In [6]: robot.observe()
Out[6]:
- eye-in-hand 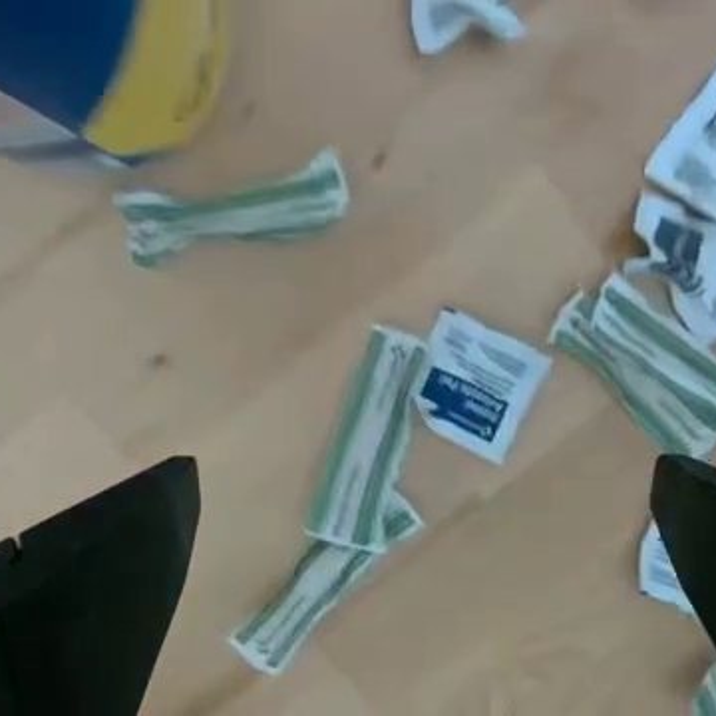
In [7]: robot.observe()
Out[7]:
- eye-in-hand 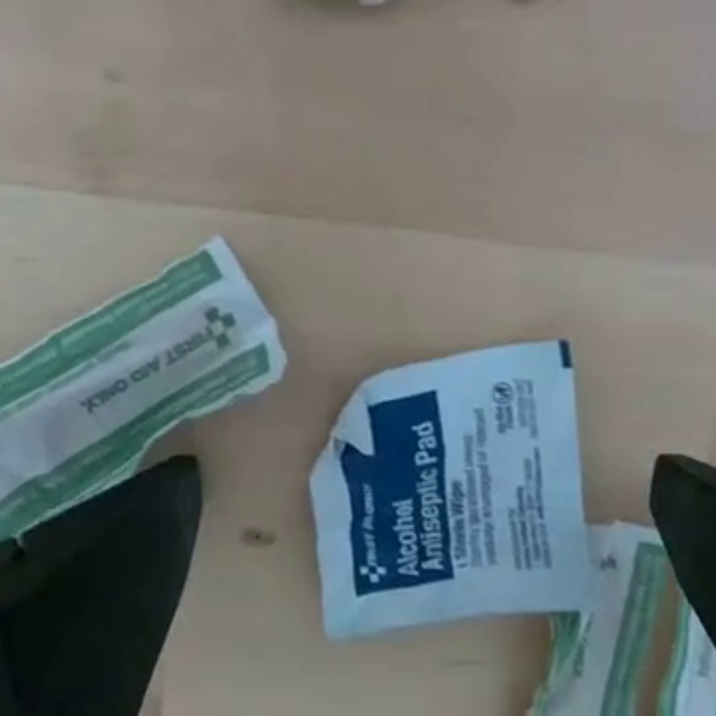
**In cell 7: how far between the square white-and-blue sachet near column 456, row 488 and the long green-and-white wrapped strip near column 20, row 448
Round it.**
0.07 m.

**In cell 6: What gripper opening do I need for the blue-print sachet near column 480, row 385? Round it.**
0.05 m.

